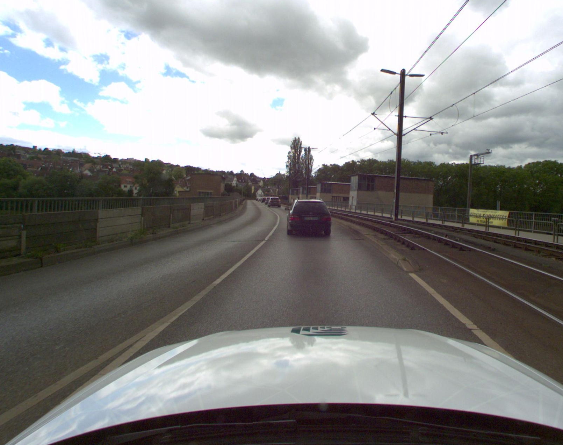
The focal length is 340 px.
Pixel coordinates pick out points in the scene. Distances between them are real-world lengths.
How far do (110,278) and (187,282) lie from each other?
5.09 ft

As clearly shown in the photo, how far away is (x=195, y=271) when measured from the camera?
23.8ft

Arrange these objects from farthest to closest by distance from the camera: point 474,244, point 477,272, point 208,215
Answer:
1. point 208,215
2. point 474,244
3. point 477,272

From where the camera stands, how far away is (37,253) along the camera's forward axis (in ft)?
26.1

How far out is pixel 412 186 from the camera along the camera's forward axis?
169 feet

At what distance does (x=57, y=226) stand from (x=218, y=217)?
11120 mm

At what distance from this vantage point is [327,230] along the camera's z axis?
1338cm

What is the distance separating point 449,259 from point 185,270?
593cm

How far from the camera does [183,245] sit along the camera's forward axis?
10.6 metres

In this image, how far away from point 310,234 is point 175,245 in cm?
519

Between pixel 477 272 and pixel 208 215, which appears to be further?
pixel 208 215

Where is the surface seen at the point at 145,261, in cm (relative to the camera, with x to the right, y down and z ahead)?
(-311, 86, 831)

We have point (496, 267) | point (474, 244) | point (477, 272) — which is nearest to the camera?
point (477, 272)

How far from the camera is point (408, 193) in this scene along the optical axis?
51.7 meters

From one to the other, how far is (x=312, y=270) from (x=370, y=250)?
303cm

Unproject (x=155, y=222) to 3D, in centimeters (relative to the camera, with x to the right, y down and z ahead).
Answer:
(-458, -4, 1304)

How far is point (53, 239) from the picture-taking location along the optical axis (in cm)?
876

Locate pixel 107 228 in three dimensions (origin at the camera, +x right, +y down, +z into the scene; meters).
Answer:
(-5.01, 0.13, 10.50)

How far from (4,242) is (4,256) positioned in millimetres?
284

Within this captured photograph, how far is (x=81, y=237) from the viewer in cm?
955

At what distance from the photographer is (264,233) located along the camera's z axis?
44.9 feet

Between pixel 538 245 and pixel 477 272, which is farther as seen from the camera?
pixel 538 245

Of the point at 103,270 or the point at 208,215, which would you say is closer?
the point at 103,270
